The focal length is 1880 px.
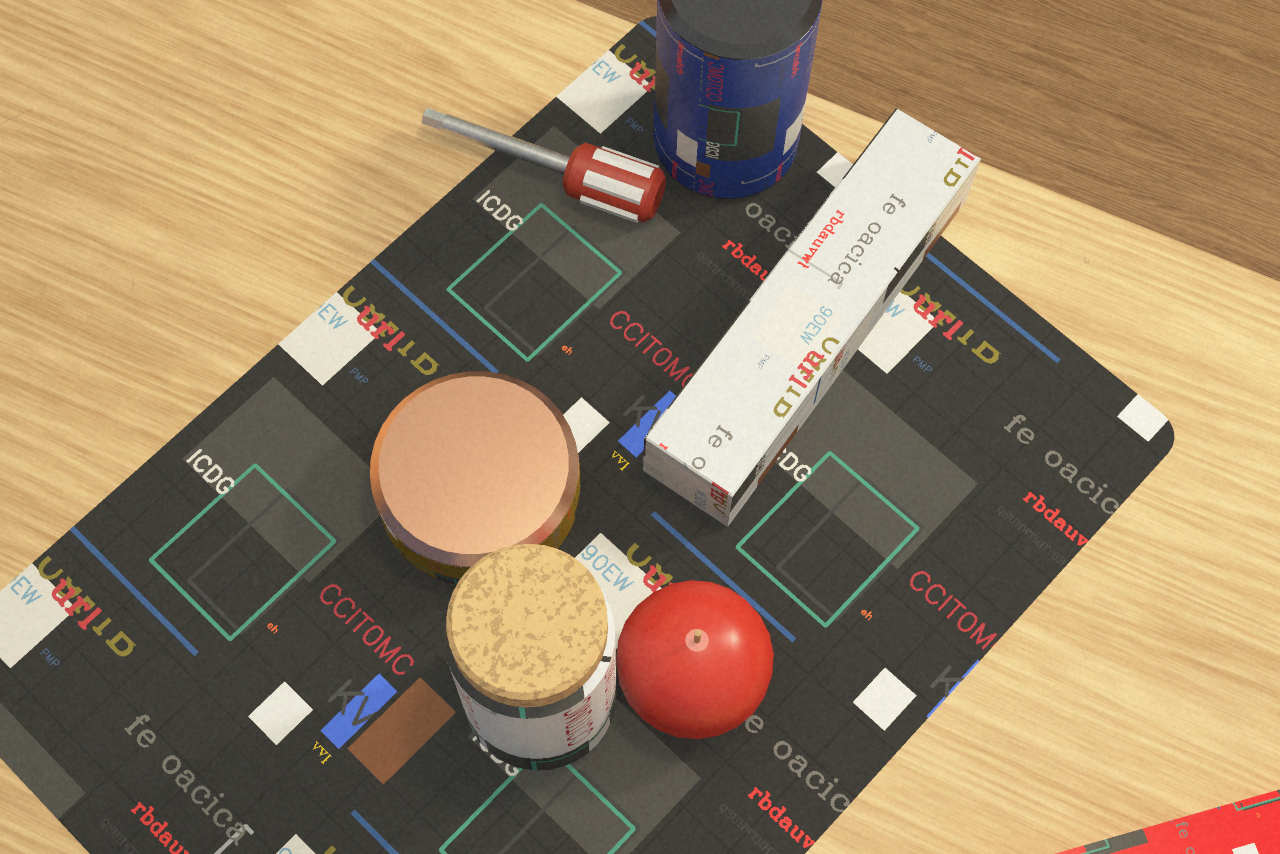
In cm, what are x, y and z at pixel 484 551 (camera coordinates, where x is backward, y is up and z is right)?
(-74.8, -4.9, -6.2)

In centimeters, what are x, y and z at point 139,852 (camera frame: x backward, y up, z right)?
(-73.9, -16.7, -19.6)

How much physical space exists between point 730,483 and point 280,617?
0.634 ft

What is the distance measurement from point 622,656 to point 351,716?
11.7 centimetres

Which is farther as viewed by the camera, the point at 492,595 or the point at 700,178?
the point at 700,178

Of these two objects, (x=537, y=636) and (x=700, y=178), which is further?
(x=700, y=178)

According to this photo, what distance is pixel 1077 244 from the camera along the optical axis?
33.09 inches

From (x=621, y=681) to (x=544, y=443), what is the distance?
0.339 ft

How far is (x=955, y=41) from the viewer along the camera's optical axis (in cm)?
180.6

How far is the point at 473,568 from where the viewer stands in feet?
2.169

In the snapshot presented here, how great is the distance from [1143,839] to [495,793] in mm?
254

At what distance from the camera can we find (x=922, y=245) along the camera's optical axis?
0.809 m

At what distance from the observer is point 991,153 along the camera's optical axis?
1.761 m

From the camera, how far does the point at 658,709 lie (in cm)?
71.8

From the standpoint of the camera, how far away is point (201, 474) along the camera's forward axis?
0.797 meters

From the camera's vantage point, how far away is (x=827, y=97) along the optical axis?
1.782 metres

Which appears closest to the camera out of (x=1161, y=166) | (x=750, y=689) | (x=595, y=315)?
(x=750, y=689)
